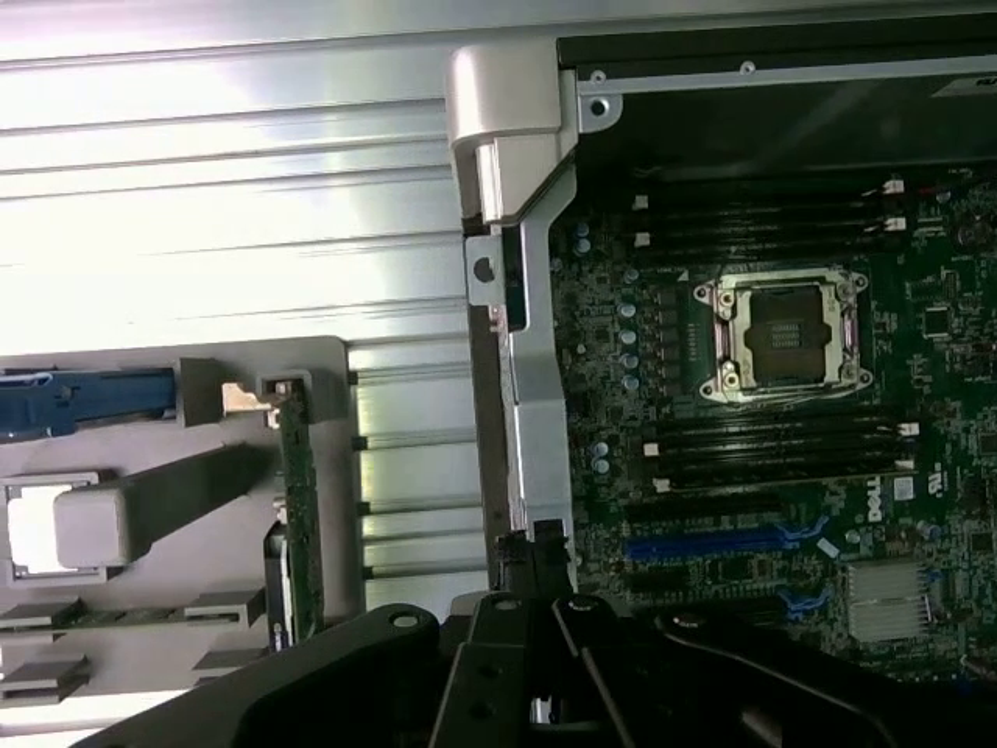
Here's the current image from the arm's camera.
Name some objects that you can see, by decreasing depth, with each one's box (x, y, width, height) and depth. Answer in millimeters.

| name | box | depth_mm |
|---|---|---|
| blue plastic part | [955, 673, 23, 24] | 361 |
| blue plastic part | [625, 516, 204, 45] | 354 |
| green circuit board | [551, 168, 446, 513] | 351 |
| silver CPU processor | [693, 268, 179, 136] | 350 |
| blue plastic part | [777, 586, 56, 34] | 346 |
| green circuit board | [276, 380, 48, 262] | 307 |
| green motherboard | [265, 379, 59, 272] | 290 |
| blue plastic part | [0, 369, 176, 72] | 220 |

